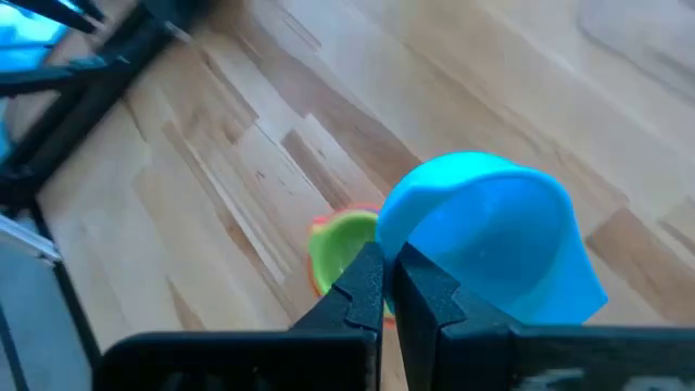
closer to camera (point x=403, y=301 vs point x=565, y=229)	point x=403, y=301
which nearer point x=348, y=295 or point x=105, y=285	point x=348, y=295
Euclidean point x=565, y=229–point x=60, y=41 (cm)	69.4
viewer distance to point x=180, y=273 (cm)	38.0
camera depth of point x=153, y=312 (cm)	38.3
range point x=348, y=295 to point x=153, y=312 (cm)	39.8
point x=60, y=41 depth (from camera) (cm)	52.1
